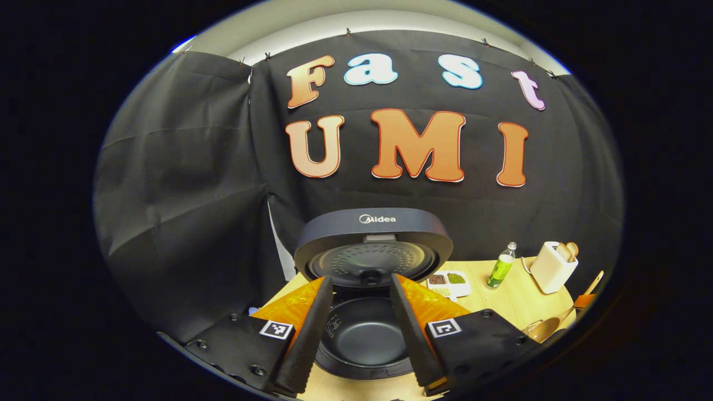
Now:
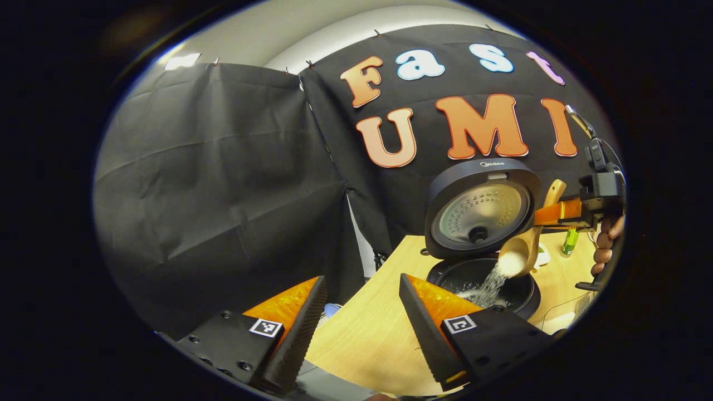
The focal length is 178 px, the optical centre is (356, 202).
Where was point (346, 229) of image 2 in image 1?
[264, 235]
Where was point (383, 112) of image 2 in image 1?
[315, 116]
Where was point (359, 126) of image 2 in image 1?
[288, 128]
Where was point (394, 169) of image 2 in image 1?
[315, 179]
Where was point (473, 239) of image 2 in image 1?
[364, 281]
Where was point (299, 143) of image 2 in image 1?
[225, 141]
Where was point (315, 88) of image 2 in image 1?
[260, 83]
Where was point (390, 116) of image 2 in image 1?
[320, 122]
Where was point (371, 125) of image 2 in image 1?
[300, 129]
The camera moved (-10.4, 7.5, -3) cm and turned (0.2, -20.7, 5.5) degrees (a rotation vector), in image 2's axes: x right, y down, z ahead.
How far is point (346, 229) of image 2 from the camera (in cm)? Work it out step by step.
In image 1: (264, 235)
Lens distortion: too large to triangulate
Estimated depth ≈ 120.6 cm
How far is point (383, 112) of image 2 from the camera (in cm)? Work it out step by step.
In image 1: (315, 116)
Lens distortion: too large to triangulate
Estimated depth ≈ 80.1 cm
